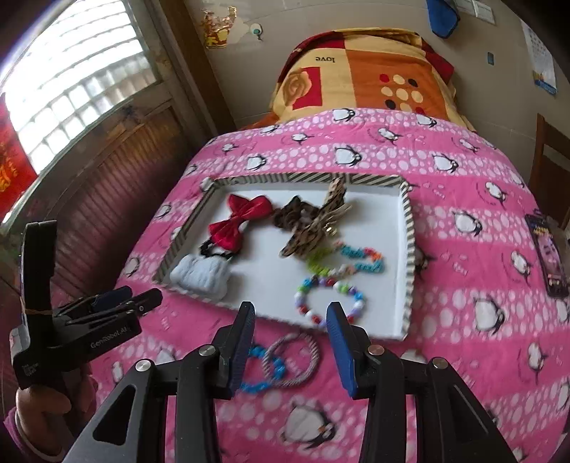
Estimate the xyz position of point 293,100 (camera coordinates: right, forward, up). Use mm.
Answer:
(17, 488, 410)

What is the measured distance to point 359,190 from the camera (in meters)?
0.32

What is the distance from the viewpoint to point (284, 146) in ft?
1.44

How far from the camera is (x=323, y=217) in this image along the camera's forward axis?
0.940 ft

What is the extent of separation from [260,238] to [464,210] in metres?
0.32

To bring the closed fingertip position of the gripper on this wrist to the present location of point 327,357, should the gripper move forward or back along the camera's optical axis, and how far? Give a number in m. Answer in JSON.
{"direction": "forward", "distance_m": 0.073}

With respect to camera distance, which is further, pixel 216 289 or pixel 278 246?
pixel 278 246

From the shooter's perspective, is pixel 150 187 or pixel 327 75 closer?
pixel 327 75

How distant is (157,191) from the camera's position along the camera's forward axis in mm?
573

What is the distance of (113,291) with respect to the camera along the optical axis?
194mm

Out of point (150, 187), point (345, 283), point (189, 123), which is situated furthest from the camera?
point (189, 123)

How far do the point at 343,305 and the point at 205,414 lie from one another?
202 millimetres

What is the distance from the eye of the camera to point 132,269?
1.161ft

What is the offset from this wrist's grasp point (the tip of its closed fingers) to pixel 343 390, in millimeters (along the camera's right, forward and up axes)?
(54, 49, -98)

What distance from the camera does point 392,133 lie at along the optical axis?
0.37 meters

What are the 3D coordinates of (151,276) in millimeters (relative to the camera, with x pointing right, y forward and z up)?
(-239, 332, -42)

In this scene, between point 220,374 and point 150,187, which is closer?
point 220,374

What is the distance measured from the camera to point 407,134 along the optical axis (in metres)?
0.36

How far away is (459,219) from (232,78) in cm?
85.4

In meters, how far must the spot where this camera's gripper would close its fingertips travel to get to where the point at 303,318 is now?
0.11

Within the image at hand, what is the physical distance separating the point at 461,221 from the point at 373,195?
14.7 centimetres

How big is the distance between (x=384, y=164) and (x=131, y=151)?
62.5 cm

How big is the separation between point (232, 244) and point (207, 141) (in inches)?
25.72

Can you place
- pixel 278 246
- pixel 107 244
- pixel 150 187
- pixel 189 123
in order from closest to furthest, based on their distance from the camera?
pixel 278 246
pixel 107 244
pixel 150 187
pixel 189 123

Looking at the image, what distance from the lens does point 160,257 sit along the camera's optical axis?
35.1 cm

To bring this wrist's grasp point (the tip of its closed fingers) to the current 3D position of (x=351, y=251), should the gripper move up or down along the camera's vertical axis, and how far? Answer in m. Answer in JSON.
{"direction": "up", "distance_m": 0.037}

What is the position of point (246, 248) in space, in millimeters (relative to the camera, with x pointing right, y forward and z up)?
(-58, 311, 6)
